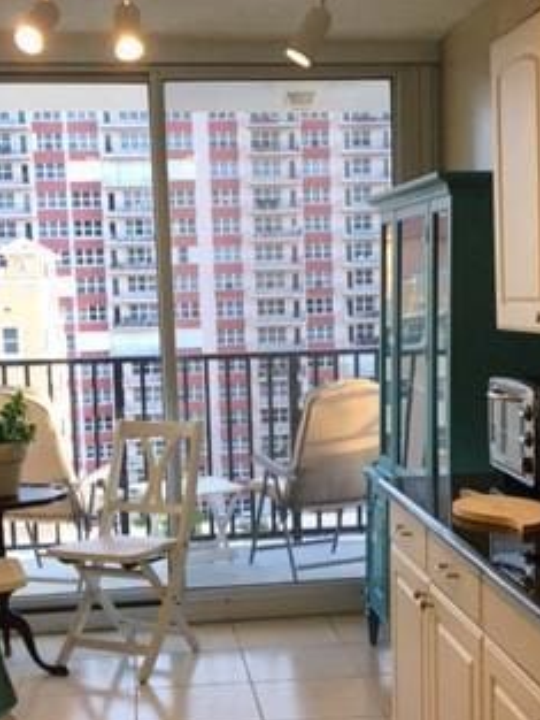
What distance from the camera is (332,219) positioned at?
5380 millimetres

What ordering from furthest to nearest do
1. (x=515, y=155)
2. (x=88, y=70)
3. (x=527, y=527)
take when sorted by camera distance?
(x=88, y=70)
(x=515, y=155)
(x=527, y=527)

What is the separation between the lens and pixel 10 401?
14.7 feet

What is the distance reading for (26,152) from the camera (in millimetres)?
5237

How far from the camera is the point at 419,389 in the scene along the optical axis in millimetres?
4304

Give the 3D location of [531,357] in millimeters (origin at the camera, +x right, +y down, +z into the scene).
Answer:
(869, -7, 3938)

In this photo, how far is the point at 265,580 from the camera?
17.3 ft

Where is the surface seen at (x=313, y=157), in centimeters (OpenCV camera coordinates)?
(19, -89, 533)

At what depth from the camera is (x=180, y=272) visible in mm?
5230

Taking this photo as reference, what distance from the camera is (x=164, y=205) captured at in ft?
16.9

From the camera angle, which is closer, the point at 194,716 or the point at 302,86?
the point at 194,716

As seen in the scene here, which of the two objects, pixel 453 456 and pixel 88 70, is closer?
pixel 453 456

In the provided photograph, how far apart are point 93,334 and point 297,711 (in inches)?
84.9

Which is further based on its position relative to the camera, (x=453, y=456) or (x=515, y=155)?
(x=453, y=456)

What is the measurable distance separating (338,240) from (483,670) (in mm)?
3132

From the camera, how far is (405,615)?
329 centimetres

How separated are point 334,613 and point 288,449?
98cm

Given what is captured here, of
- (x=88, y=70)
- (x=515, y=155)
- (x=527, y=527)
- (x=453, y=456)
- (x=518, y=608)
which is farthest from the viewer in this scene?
(x=88, y=70)

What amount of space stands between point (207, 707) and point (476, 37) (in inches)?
105

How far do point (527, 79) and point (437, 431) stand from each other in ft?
4.27

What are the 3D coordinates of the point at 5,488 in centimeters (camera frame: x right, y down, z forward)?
(-96, 47, 435)

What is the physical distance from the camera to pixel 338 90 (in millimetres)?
5243

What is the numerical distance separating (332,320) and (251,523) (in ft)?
3.46
